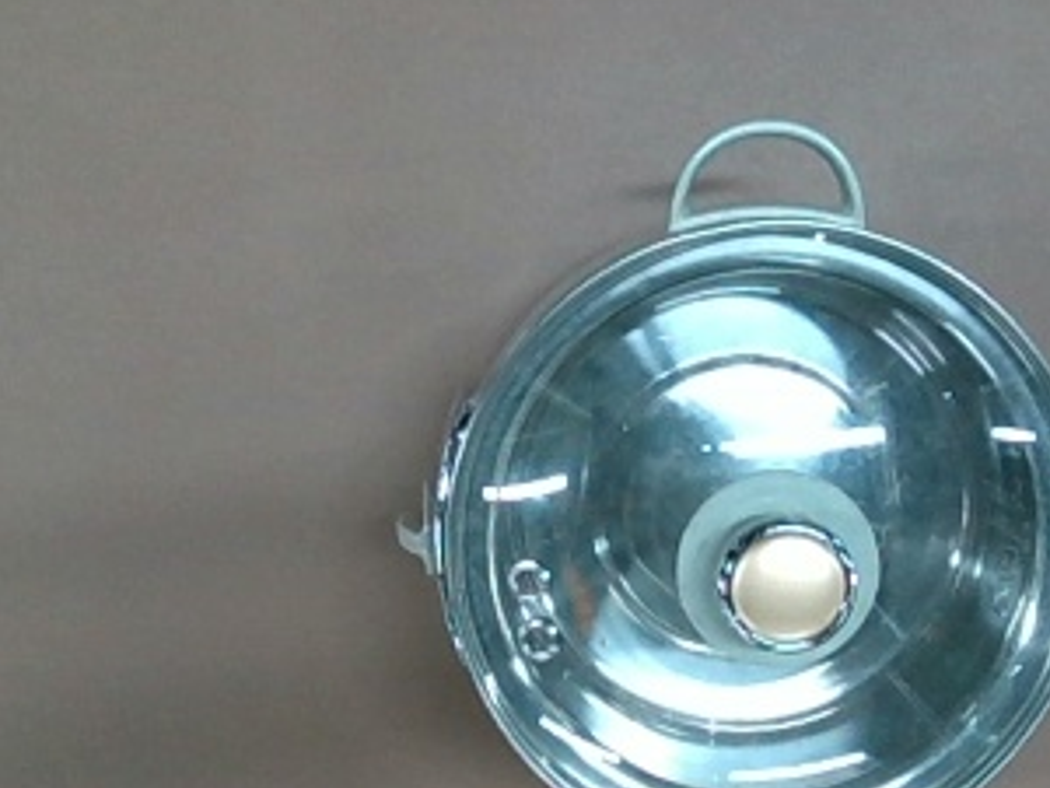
### In a left-to-right scan of the image, is the pot @ (754, 537) met before or after the midpoint?
after

### If a crop mistakenly cut the part of the pot @ (754, 537) out of the photo, which half was removed, right or left?
right

